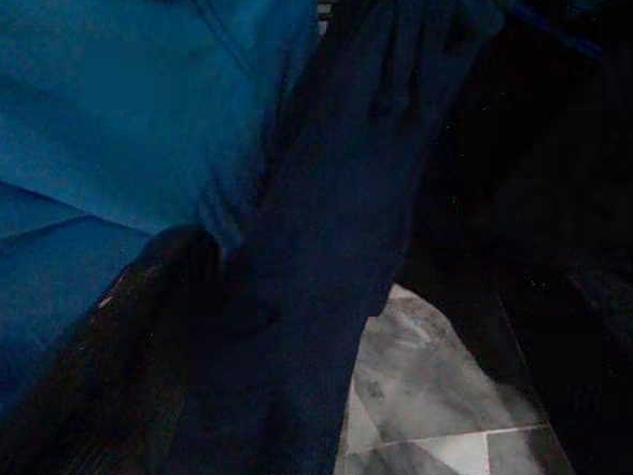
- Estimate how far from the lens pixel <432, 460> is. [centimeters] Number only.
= 71.8
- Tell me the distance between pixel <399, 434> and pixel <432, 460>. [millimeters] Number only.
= 63
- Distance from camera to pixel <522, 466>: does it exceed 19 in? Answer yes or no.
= Yes.
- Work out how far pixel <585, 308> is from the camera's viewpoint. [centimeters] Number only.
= 6.8
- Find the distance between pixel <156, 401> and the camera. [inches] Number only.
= 2.8
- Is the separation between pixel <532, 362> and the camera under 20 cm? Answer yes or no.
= Yes.
